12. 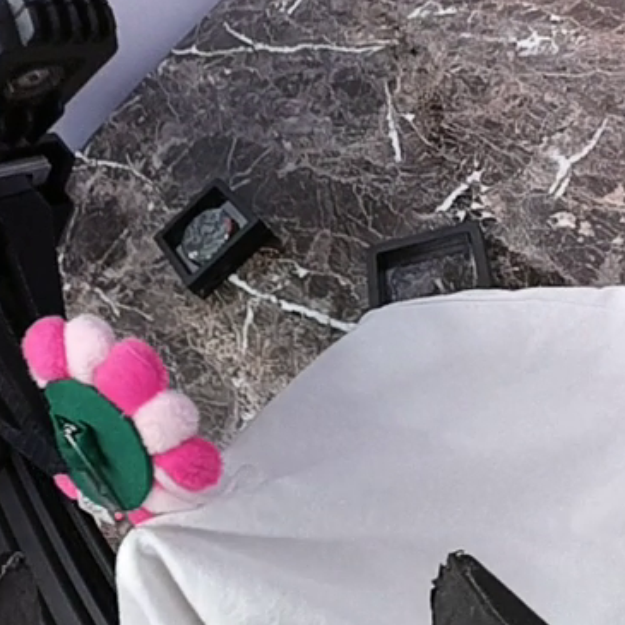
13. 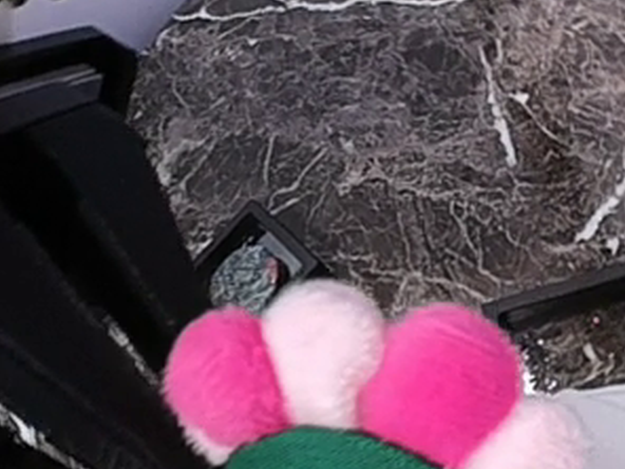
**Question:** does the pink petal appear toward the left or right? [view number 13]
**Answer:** Right

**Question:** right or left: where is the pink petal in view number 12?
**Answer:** Left

